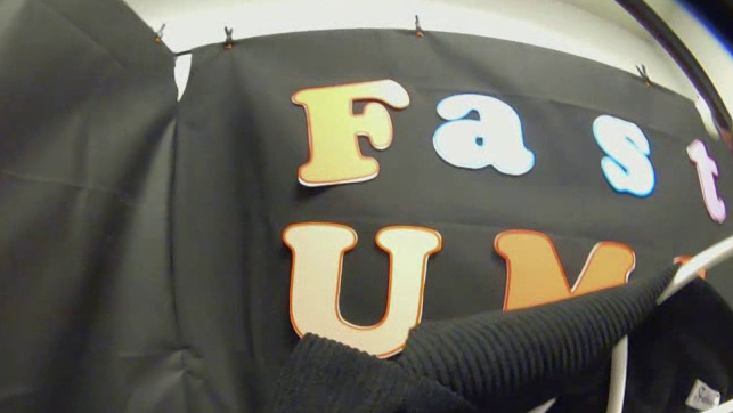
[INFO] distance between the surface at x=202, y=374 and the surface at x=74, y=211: 59 cm
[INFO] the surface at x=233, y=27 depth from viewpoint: 123 cm
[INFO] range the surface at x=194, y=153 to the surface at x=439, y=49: 85 cm
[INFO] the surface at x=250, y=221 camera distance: 93 cm
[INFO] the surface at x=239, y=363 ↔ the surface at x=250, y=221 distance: 43 cm
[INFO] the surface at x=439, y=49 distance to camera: 105 cm
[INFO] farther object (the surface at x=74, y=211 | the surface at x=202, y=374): the surface at x=202, y=374
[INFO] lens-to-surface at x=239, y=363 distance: 82 cm
